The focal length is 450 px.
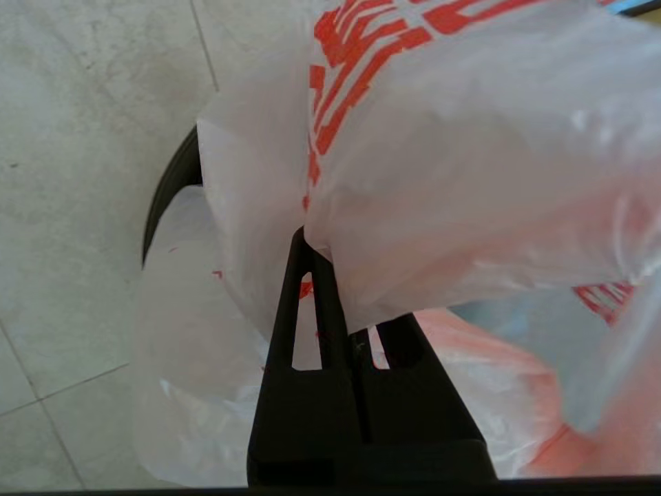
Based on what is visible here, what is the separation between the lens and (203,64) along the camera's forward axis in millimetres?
496

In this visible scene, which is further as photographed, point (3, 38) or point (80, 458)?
point (80, 458)

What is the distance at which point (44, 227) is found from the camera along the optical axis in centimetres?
45.6

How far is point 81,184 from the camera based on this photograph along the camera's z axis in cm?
46.4

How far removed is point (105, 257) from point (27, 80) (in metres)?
0.196

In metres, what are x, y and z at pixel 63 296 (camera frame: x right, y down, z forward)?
(-0.299, 0.054, 0.475)

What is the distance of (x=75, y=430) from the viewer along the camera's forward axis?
0.506m

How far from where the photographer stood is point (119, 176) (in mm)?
479

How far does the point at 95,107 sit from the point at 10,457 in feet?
1.341

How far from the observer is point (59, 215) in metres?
0.460

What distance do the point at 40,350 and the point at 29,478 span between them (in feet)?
0.522

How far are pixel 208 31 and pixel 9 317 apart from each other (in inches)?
15.09

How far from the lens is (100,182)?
1.546 ft

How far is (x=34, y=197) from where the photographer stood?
447 mm

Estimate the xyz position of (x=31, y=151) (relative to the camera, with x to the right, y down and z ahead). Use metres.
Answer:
(-0.309, -0.100, 0.438)

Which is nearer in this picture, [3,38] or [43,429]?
[3,38]

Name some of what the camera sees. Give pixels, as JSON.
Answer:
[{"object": "new bag", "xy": [471, 171]}]
